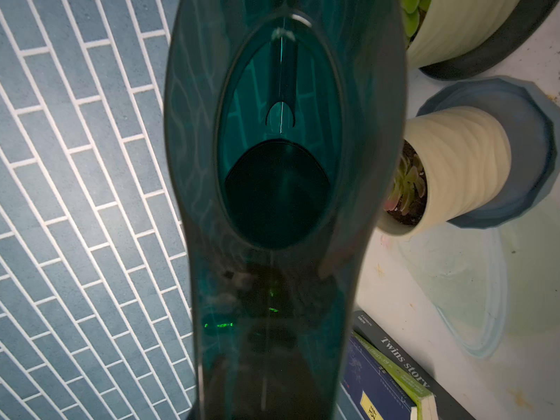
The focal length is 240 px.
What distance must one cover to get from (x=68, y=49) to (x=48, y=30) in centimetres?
2.9

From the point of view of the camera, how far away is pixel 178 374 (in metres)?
0.536

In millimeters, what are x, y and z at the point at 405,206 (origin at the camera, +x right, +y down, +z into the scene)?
(125, -2, 253)

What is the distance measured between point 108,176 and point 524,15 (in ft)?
1.682

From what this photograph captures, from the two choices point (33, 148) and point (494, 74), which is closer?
point (494, 74)

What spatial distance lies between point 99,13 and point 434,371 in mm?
726

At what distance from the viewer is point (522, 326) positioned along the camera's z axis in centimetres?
26.7

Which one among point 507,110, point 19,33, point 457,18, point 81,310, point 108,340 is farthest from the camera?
point 108,340

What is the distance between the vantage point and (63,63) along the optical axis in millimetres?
324

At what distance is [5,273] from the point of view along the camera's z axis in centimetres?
35.9

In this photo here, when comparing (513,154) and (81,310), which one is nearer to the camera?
(513,154)

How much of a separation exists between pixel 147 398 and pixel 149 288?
0.292 meters

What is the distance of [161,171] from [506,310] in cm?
50.6

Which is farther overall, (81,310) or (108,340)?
(108,340)

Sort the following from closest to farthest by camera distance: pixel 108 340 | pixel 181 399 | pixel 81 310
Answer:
pixel 81 310 → pixel 108 340 → pixel 181 399

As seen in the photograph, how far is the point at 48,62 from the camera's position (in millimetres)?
318

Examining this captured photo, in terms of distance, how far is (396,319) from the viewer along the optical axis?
1.480 feet

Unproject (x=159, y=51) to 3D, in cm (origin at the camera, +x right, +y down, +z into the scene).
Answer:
(-19.0, -23.0, 36.4)

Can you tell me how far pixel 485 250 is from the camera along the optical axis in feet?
0.922

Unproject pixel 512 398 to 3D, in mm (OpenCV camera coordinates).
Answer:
(273, 209, 293)

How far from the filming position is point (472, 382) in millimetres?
337

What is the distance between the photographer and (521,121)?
0.221 meters

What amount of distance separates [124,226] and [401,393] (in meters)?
0.537
